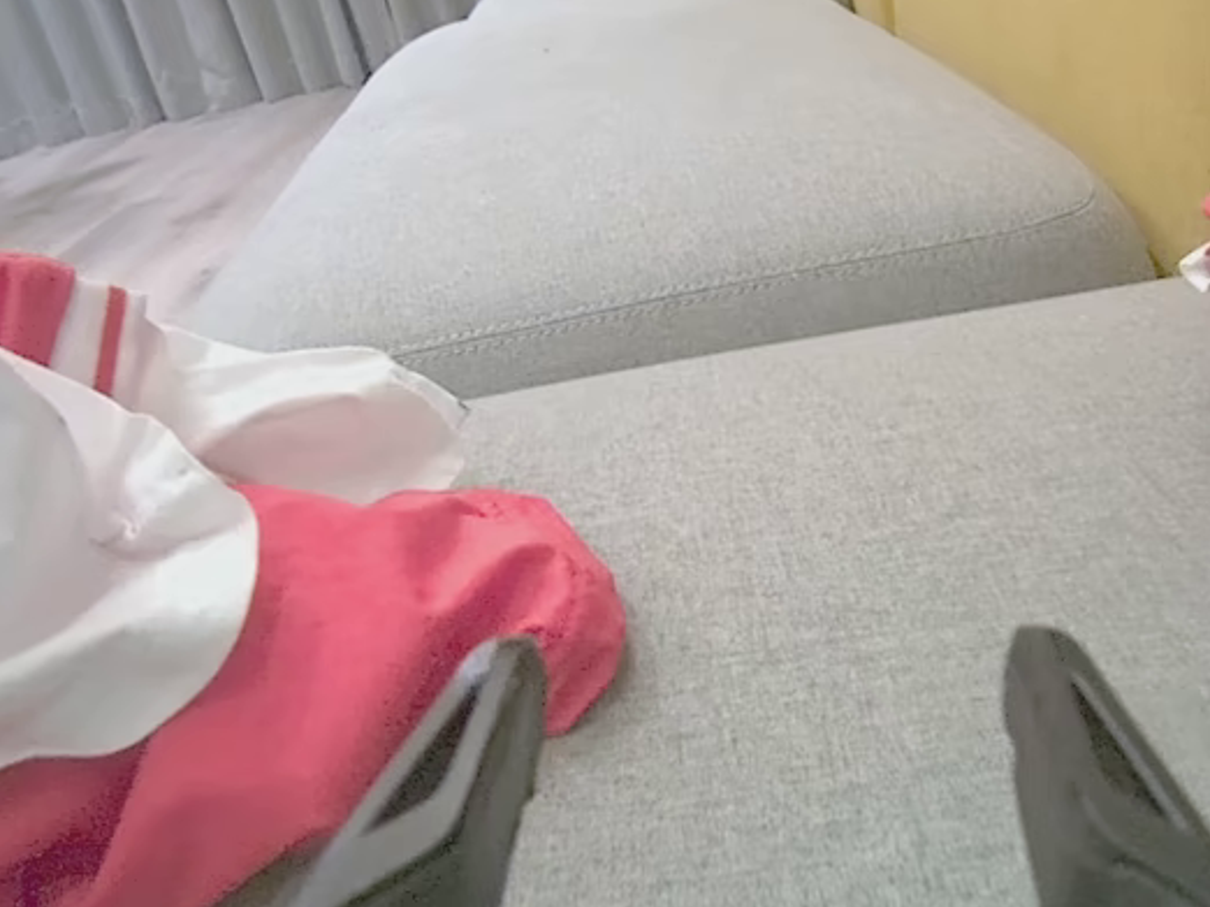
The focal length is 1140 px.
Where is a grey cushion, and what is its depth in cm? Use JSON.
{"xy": [647, 175], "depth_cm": 66.7}
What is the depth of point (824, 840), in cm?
20.4
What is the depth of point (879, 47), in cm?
92.8
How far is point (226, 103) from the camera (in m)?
3.441
